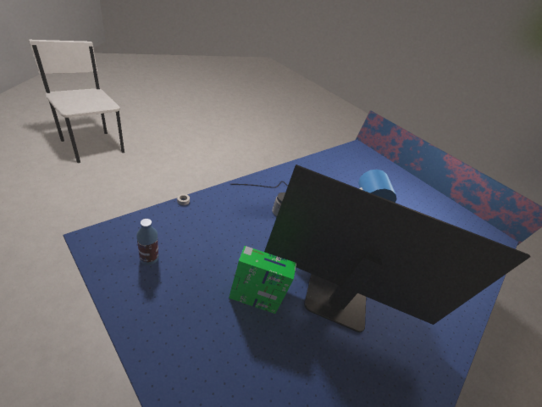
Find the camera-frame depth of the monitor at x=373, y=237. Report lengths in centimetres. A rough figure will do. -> 76
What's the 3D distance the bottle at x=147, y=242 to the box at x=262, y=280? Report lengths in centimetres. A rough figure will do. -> 37
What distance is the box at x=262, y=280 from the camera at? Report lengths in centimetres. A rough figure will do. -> 79
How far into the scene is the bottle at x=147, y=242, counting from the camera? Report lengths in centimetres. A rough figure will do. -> 84
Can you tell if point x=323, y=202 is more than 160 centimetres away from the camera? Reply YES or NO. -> NO
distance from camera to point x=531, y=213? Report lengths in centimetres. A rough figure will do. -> 148
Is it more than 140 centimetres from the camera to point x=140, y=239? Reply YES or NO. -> NO
